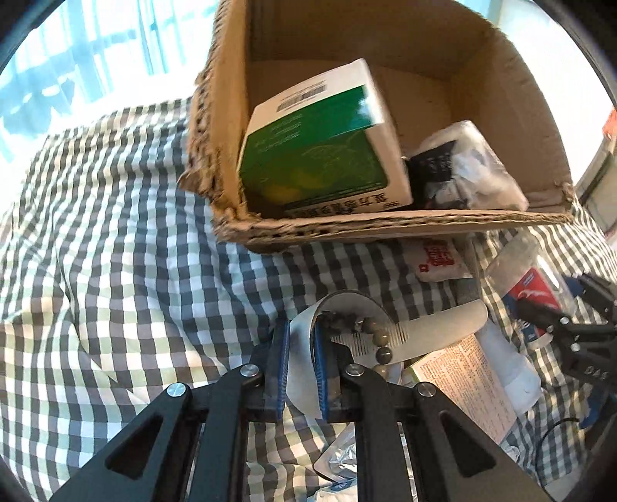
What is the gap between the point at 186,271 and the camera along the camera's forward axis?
161 mm

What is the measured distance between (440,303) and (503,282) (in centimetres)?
8.0

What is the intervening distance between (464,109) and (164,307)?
0.375m

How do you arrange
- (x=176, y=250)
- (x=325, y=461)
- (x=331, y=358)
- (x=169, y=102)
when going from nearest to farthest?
(x=331, y=358) < (x=325, y=461) < (x=176, y=250) < (x=169, y=102)

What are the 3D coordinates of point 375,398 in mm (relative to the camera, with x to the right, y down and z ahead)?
(23, 41, 62)

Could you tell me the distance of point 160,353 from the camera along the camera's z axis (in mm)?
114

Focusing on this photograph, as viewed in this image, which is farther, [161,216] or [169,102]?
[169,102]

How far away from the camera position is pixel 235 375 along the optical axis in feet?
0.246

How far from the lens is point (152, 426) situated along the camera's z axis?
1.94 inches

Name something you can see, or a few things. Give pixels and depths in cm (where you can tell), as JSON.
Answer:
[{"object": "sachet", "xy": [440, 256], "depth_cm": 17.9}, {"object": "green-and-white carton", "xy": [324, 143]}]

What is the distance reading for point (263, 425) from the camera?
0.405 ft

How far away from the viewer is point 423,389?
62 millimetres

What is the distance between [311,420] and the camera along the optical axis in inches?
5.29

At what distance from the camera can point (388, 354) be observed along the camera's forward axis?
0.421 feet

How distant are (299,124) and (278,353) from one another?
0.113 meters

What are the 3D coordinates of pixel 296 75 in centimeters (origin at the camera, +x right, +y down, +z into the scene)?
(-0.4, -21.6, 20.9)

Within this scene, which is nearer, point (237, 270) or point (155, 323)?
point (155, 323)

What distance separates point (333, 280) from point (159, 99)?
32.4cm
